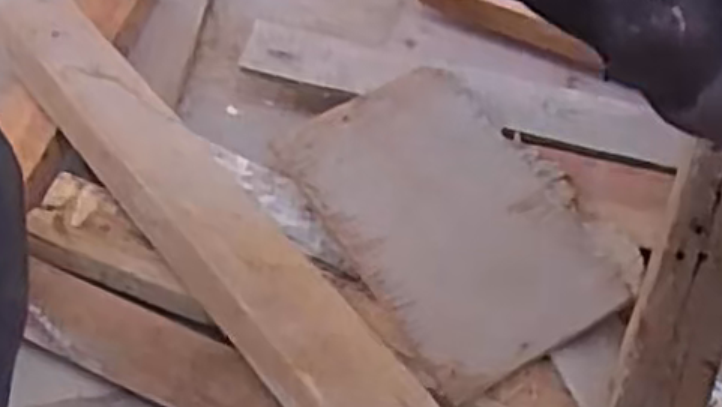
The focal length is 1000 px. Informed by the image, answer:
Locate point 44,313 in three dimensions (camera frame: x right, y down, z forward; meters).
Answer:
(-0.233, 0.081, 0.727)

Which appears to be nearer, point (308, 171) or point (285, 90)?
point (308, 171)

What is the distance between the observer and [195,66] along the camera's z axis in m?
0.934

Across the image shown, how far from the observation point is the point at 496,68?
2.848 ft

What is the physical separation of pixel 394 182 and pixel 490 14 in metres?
0.199

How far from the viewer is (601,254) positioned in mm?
734

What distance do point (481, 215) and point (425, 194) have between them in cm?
4.5

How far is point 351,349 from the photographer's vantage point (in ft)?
2.119

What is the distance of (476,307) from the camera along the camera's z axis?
70.9 cm

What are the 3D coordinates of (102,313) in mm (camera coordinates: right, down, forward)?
(-191, 81, 734)

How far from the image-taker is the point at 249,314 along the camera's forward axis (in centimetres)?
65.4

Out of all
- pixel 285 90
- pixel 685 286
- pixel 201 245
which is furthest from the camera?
pixel 285 90

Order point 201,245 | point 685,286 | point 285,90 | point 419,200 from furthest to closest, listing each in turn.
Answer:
point 285,90
point 419,200
point 201,245
point 685,286

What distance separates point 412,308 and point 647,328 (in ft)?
0.564

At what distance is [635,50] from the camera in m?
0.238

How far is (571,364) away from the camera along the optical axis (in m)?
0.688

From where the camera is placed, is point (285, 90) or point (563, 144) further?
point (285, 90)

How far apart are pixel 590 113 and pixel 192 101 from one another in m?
0.355

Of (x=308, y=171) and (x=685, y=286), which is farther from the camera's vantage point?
(x=308, y=171)

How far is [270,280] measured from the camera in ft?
2.197

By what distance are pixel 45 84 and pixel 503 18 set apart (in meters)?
0.382

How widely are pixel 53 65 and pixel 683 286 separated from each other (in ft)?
1.587

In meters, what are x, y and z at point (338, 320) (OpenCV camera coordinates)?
(-0.015, 0.077, 0.660)
